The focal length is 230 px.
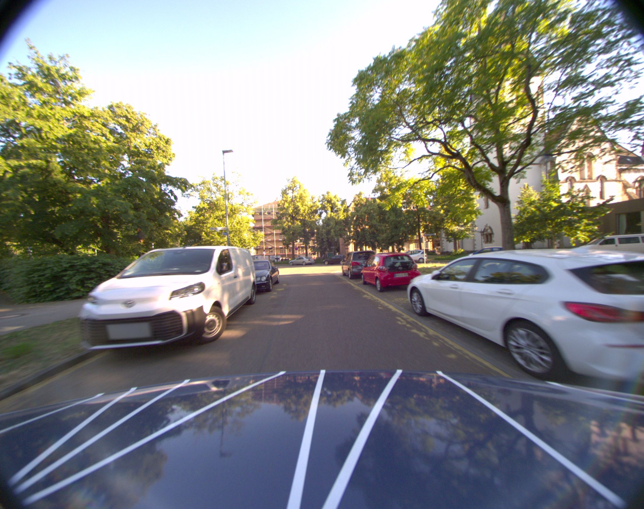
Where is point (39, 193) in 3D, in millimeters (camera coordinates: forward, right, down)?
(11984, -15049, -3352)

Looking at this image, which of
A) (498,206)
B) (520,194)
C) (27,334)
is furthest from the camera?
(520,194)

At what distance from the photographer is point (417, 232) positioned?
55338 millimetres

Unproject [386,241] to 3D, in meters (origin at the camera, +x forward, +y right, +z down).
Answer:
(33.10, 9.21, -2.25)

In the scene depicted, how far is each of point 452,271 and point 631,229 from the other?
41107 millimetres

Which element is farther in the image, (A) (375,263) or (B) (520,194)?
(B) (520,194)

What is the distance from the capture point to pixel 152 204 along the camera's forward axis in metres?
15.0

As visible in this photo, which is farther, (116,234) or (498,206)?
(116,234)

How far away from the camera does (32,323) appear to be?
6402 millimetres

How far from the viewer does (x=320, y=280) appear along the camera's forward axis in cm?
1441

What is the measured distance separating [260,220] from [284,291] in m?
58.2

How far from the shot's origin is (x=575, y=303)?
2299mm

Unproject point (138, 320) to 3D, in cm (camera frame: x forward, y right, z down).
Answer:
(327, -268, 92)

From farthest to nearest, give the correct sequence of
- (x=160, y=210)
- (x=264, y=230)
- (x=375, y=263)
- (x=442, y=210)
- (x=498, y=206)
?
(x=264, y=230)
(x=442, y=210)
(x=160, y=210)
(x=498, y=206)
(x=375, y=263)

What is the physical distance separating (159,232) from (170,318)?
1614cm

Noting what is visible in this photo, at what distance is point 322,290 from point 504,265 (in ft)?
25.7

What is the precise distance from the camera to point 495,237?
32449 mm

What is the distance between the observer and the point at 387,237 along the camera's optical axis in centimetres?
3375

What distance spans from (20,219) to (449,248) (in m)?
48.4

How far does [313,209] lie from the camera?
43.1m

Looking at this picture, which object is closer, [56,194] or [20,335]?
[20,335]

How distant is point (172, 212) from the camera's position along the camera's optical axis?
15541mm

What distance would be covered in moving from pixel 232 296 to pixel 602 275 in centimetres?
600
